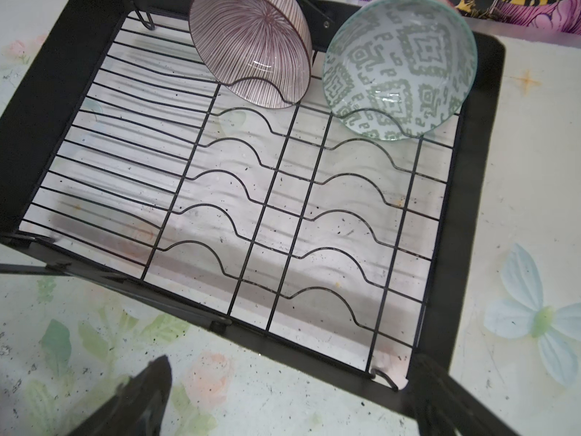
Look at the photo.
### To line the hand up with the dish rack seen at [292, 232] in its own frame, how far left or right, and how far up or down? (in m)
right: 0.003 metres; down: 0.022 metres

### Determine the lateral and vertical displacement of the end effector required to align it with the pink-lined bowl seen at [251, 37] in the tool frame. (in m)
left: 0.037 metres; up: 0.140 metres

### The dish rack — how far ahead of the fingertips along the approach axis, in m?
0.153 metres

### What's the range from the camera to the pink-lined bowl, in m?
0.246 metres

